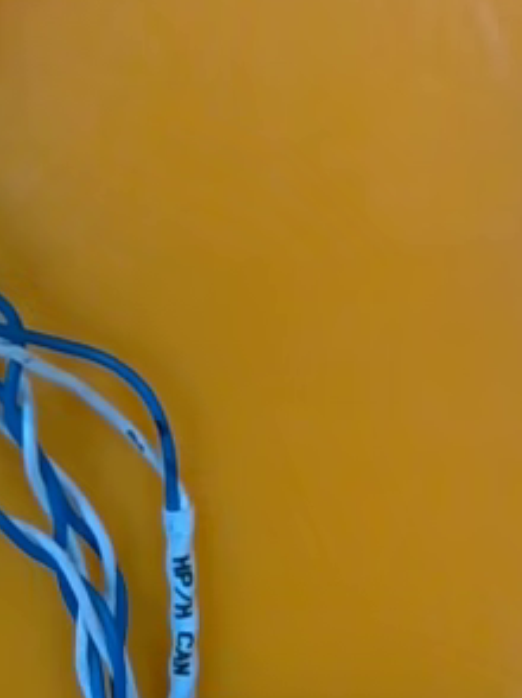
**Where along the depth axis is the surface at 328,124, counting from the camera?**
7.9 centimeters, roughly.

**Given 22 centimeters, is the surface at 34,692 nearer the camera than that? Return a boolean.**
true

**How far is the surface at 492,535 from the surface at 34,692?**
4.7 centimeters or so.

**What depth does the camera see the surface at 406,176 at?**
Around 8.0 centimeters.

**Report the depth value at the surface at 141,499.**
Around 8.6 centimeters.

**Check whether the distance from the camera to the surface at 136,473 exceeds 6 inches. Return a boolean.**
false

